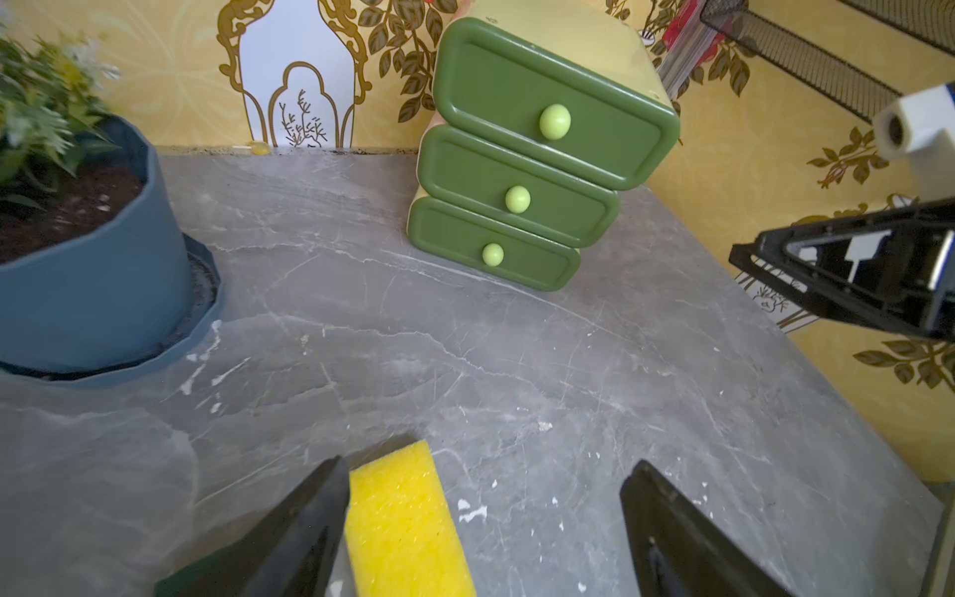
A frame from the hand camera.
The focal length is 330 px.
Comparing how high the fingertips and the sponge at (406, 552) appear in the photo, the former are higher.
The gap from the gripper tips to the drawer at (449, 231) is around 30 cm.
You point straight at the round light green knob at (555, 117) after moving 6 cm to the right and 8 cm up.
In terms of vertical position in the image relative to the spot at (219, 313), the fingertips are further down.
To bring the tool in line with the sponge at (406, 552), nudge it left.
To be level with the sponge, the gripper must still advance 6 cm.
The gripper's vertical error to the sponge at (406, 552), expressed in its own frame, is 16 cm down.
